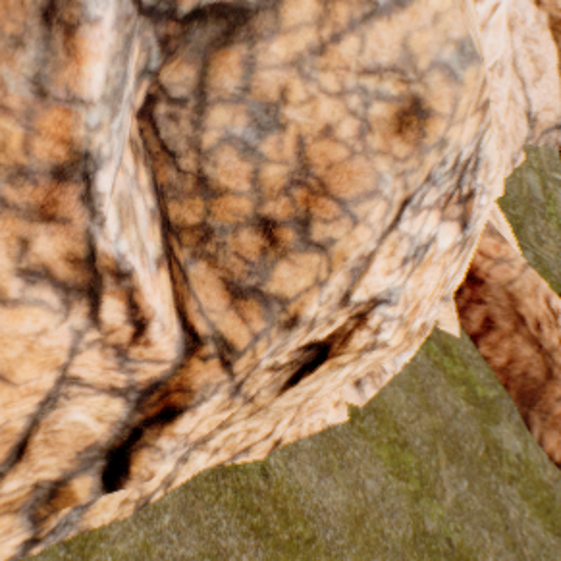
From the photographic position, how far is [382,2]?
5.71 metres

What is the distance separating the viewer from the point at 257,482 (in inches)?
408

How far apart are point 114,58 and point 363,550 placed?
956 cm

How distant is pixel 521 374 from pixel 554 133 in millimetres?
10507

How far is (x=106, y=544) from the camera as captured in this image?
8546 millimetres

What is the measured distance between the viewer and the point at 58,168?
13.9 ft

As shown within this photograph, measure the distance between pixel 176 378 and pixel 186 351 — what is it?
0.40 metres

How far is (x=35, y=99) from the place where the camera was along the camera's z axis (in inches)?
153

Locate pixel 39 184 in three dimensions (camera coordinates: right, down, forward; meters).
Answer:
(-1.76, -0.71, 4.25)

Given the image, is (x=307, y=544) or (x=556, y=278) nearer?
(x=307, y=544)

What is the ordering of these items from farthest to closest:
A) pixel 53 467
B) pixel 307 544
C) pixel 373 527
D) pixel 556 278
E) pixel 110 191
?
pixel 556 278, pixel 373 527, pixel 307 544, pixel 53 467, pixel 110 191

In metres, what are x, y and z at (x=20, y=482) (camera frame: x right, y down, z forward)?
(-2.75, 2.10, 6.37)

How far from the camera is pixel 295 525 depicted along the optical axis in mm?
10501

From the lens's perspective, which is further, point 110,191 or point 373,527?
point 373,527

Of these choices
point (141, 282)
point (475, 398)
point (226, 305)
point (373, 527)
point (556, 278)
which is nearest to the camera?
point (141, 282)

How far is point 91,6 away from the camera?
12.8ft

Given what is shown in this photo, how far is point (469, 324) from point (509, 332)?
877mm

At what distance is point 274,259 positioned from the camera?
604 centimetres

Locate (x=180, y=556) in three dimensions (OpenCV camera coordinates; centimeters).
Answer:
(-150, 390, 916)

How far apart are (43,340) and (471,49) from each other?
4858 mm

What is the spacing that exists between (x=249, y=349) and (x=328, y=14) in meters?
3.28

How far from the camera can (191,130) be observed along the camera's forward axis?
562 cm

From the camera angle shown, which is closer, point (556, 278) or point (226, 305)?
point (226, 305)
